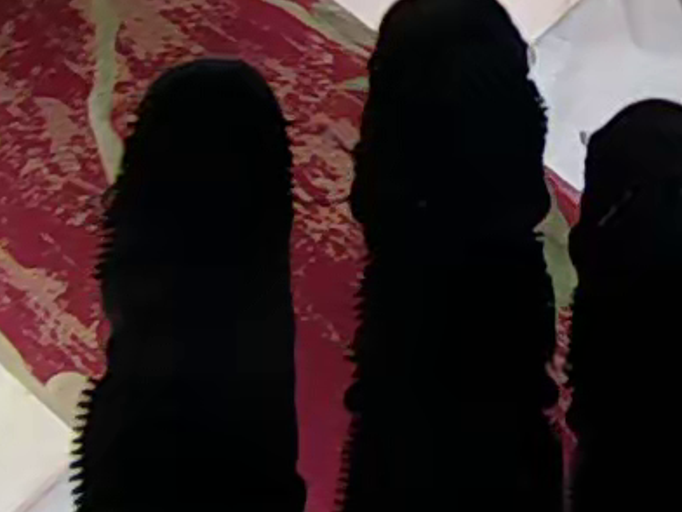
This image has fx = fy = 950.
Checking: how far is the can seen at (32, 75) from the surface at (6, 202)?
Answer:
0.023m
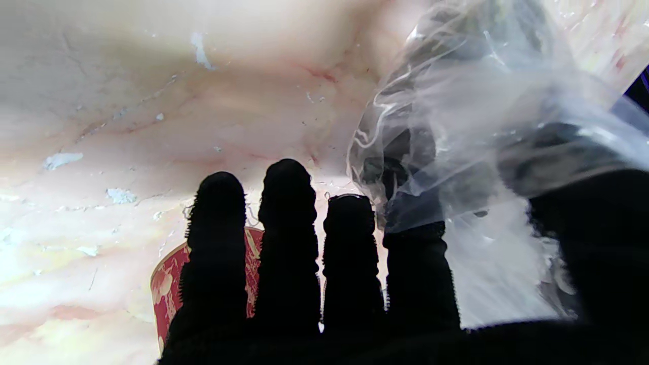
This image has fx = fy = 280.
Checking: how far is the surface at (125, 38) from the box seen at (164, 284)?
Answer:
0.162m
